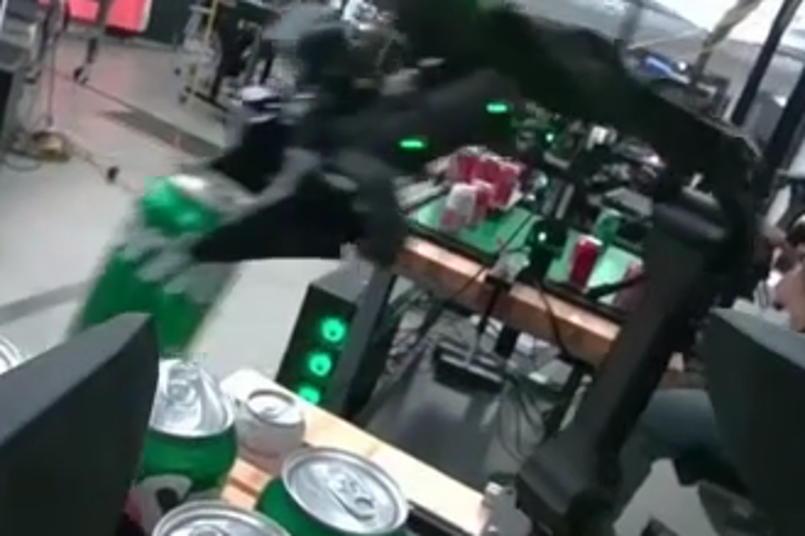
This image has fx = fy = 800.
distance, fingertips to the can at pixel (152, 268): 30.6 centimetres
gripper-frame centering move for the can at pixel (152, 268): left: 11.6 centimetres, down: 10.5 centimetres
